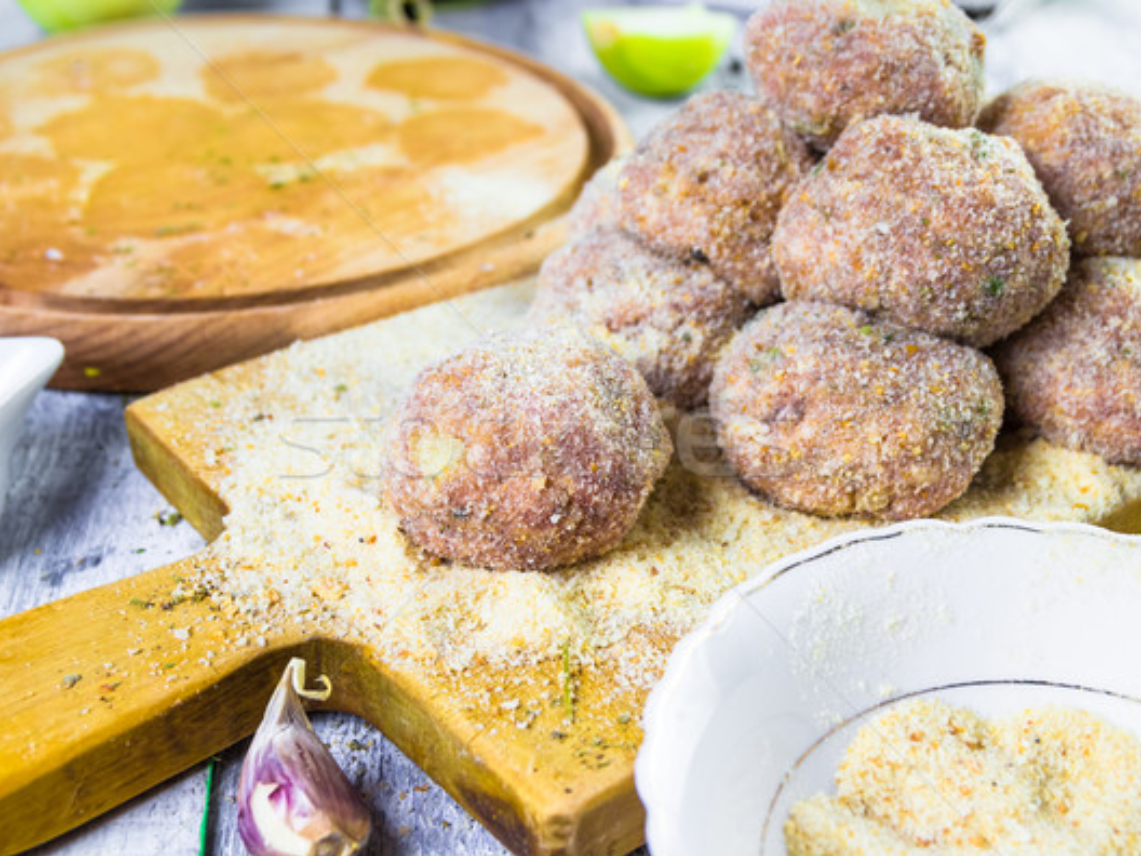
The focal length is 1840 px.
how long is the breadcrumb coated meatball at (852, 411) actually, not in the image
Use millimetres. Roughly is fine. 58 millimeters
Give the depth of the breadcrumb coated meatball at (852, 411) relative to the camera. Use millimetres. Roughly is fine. 367 millimeters
